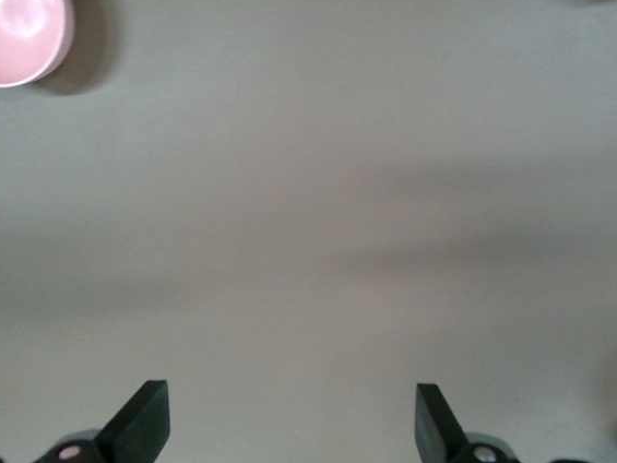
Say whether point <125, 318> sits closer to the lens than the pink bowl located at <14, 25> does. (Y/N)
N
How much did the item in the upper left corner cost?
I can't tell its price from a photo.
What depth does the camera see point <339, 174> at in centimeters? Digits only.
46.2
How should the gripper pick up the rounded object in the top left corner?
Gently, by its rim
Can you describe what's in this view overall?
A plain greyish surface with soft shadows fills most of the view. Two dark gripper fingers reach in from the bottom edge, and part of a pink, bowl-like object shows in the top left corner.
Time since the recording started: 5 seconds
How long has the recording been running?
5 seconds
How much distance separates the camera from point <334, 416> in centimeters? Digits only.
55.5
